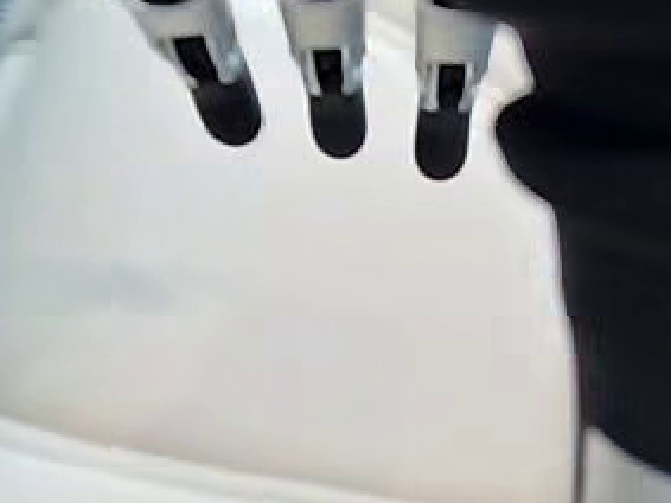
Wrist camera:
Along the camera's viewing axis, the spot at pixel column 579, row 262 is 6.2 centimetres out.
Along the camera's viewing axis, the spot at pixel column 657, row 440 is 6.1 centimetres out.
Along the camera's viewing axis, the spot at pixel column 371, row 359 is 31.5 centimetres out.
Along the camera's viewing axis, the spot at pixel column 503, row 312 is 36.3 centimetres out.
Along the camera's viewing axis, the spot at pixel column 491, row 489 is 35.2 centimetres out.
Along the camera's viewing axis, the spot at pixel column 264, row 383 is 28.7 centimetres out.
